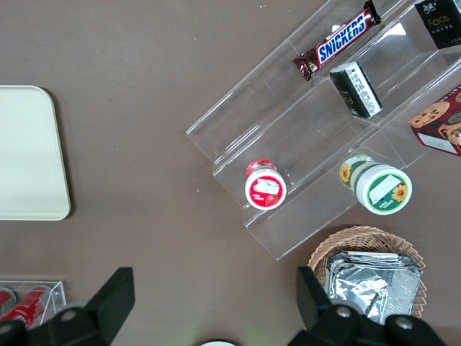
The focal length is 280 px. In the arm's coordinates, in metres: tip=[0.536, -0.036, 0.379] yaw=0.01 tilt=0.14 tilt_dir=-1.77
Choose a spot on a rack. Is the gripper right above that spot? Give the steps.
Rack: at (285, 119)
Going straight down, the gripper lands at: (233, 157)
Error right in the image ~ 0.084 m
Error up in the image ~ 0.058 m
Image right, in the arm's axes = (cos(yaw), sin(yaw)) = (cos(0.01), sin(0.01)) = (1.000, 0.010)
Image up, in the arm's axes = (-sin(yaw), cos(yaw)) = (-0.010, 1.000)
Move = error right * image right + error up * image up = 0.084 * (1.000, 0.010) + 0.058 * (-0.010, 1.000) = (0.083, 0.059) m
New position = tip + move = (0.536, -0.036) + (0.083, 0.059) = (0.619, 0.023) m
Distance to move = sqrt(0.083**2 + 0.059**2) = 0.102 m
Lined up (within 0.02 m)? 0.102 >= 0.02, so no
